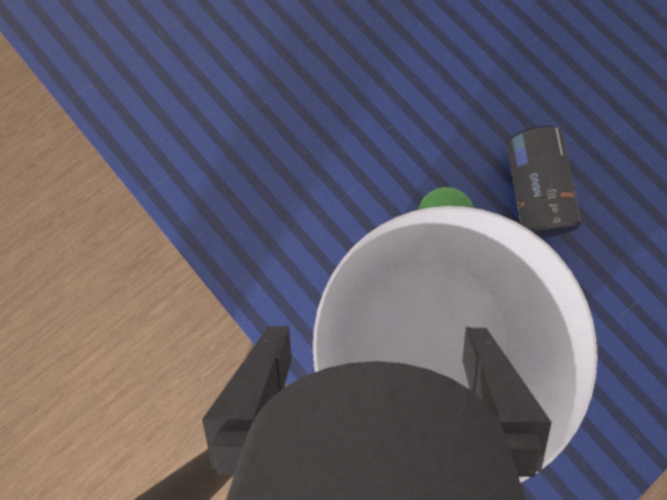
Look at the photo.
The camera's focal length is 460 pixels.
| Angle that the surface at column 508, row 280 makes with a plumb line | 4° |
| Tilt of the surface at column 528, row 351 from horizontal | 85° |
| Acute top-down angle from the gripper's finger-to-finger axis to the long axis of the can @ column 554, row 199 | 83° |
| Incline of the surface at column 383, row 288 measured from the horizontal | 0° |
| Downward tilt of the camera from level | 78° |
